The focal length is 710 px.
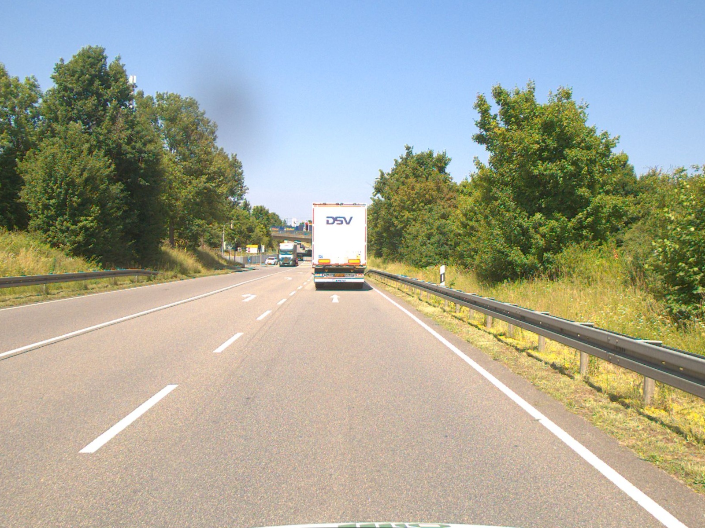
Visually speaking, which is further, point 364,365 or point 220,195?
point 220,195

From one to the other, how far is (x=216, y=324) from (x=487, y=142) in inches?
629

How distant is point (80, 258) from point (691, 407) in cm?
3677

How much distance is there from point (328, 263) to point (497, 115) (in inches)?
397

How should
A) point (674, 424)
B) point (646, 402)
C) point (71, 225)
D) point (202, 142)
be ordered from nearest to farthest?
point (674, 424)
point (646, 402)
point (71, 225)
point (202, 142)

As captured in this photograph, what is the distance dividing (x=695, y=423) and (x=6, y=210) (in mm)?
54080

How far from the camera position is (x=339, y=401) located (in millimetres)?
7588

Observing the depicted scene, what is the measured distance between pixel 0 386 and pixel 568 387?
21.5 feet

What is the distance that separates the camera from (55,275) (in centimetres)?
2987

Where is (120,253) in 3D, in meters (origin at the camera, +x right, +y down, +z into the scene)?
(-14.62, -0.63, 44.96)

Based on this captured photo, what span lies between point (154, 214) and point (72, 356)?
39.6m

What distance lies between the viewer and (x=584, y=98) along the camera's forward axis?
24.2 m

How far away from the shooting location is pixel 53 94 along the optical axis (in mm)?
46173

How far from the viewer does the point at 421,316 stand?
18828mm

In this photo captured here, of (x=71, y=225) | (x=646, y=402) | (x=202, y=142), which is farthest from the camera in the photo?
(x=202, y=142)

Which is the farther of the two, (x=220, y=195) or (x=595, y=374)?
(x=220, y=195)

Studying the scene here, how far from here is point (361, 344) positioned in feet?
41.4

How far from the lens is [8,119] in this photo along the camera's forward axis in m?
56.0

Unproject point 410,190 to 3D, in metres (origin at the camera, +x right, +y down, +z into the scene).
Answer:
(5.67, -6.80, 68.93)

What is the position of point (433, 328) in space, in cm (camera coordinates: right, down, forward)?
(175, 133, 1545)

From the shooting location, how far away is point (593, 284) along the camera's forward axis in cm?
1941

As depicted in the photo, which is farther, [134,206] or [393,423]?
[134,206]

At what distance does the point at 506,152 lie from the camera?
2745 cm
